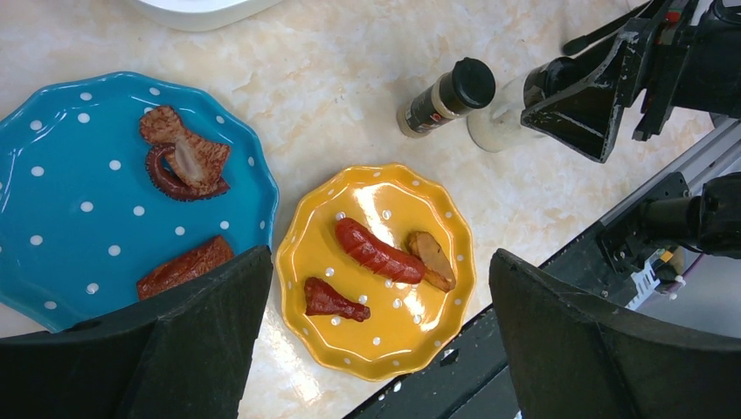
<question>left/right distance from the fingertips to the red sausage @ [382, 257]
A rough figure will do.</question>
<answer>Right 5 millimeters.</answer>
<question>From fingertips to the yellow plate @ [387, 346], what's the distance? A rough figure will do.</question>
<answer>About 234 millimeters.</answer>
<question>The blue dotted plate @ [93, 227] right of the gripper? Yes or no?</question>
<answer>No.</answer>
<question>Along the direction of approach, how far does the red sausage @ [382, 257] lie ahead of the tips? A rough figure will do.</question>
<answer>About 99 millimeters.</answer>
<question>How much reach is still needed along the approach axis to get level with the blue dotted plate @ [93, 227]? A rough figure will do.</question>
<answer>About 85 millimeters.</answer>
